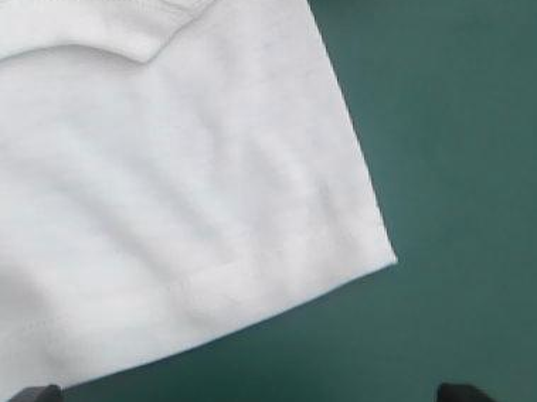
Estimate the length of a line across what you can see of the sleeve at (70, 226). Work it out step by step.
True size ≈ 11.3 cm
Edge pixels: (18, 60), (116, 371)
Apparent size = √((116 - 18)² + (371 - 60)²) = 326 px
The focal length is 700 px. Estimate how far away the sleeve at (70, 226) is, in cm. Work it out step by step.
Distance from the camera = focal length · true size / apparent size = 700 · 11.3 / 326 = 24.3 cm
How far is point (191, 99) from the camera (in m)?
0.249
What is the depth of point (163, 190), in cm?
24.3
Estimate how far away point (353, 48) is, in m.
0.255
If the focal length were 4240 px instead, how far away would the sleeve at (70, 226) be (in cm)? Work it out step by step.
Distance from the camera = focal length · true size / apparent size = 4240 · 11.3 / 326 = 147.0 cm
